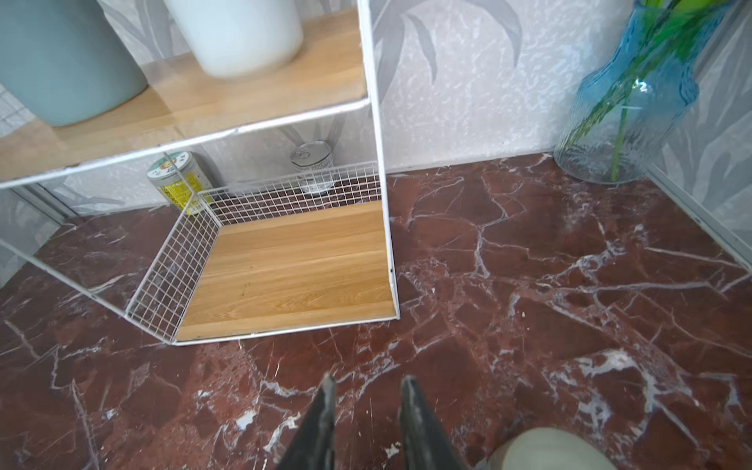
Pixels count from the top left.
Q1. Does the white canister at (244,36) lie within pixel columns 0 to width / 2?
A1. yes

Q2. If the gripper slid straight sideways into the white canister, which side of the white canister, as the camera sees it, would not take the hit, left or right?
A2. left

